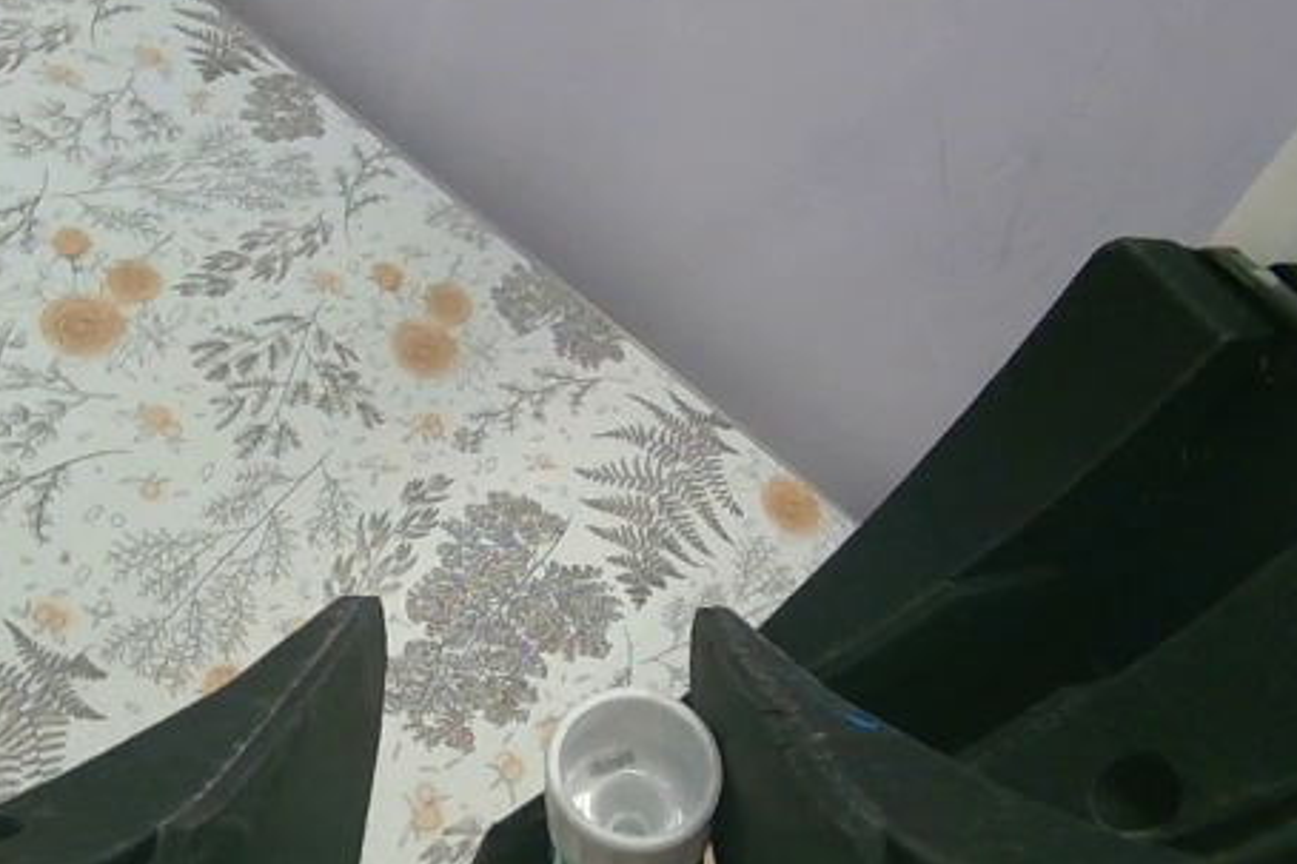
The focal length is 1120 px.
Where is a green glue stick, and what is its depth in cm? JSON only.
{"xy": [634, 759], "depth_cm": 12.4}
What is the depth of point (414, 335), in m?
0.644
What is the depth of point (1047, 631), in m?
0.152
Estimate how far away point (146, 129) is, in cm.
65.4
